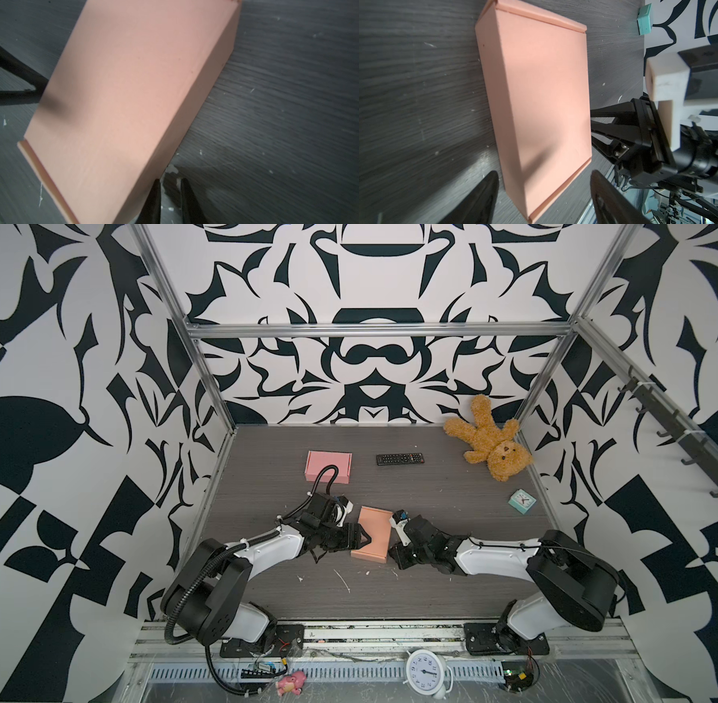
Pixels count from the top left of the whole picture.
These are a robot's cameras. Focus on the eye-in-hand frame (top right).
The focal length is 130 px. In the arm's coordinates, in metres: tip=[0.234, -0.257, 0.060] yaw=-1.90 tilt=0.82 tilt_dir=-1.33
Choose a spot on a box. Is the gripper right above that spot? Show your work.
Box: pixel (539, 92)
Going straight down, the gripper lands at: (534, 174)
Gap right in the picture ≈ 0.005 m
Gap up in the picture ≈ 0.061 m
Picture right, in the arm's axes = (cos(yaw), sin(yaw)) = (cos(-1.90), sin(-1.90)) = (-0.323, -0.946)
Picture up, in the arm's axes = (-sin(yaw), cos(yaw)) = (0.946, -0.323)
Move = gap right × picture right + gap up × picture up = 0.005 × (-0.323, -0.946) + 0.061 × (0.946, -0.323) = (0.056, -0.024) m
Goal = tip + move = (0.234, -0.257) + (0.056, -0.024) = (0.290, -0.281) m
Distance to move = √(0.056² + (-0.024)²) = 0.061 m
Lined up (within 0.02 m)? 0.061 ≥ 0.02, so no
